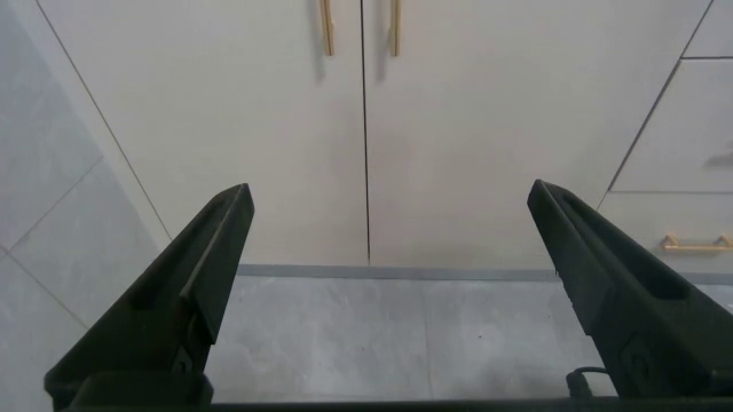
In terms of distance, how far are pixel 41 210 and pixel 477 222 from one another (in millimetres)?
602

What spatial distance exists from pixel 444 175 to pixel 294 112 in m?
0.23

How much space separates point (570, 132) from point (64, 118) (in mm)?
670

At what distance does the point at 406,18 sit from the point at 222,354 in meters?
0.69

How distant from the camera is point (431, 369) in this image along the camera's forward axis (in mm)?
720

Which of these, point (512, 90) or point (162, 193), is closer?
point (512, 90)

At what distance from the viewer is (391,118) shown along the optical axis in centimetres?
48.8

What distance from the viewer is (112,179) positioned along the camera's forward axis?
1.907ft

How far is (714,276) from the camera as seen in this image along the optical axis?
65.4 cm

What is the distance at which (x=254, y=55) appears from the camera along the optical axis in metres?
0.44

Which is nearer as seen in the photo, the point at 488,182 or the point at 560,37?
the point at 560,37

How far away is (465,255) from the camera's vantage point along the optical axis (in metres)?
0.67

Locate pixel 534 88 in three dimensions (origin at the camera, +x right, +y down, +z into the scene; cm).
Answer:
(20.9, -15.2, 45.7)

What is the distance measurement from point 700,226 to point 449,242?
1.294 ft

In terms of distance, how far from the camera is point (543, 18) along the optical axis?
405 mm

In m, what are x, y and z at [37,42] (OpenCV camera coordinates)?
(-0.388, -0.201, 0.439)

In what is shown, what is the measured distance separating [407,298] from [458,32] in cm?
57.6

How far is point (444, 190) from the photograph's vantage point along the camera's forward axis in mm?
562

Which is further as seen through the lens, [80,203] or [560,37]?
[80,203]

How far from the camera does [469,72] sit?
1.467 ft

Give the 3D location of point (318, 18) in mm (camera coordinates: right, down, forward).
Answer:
(-51, -215, 415)
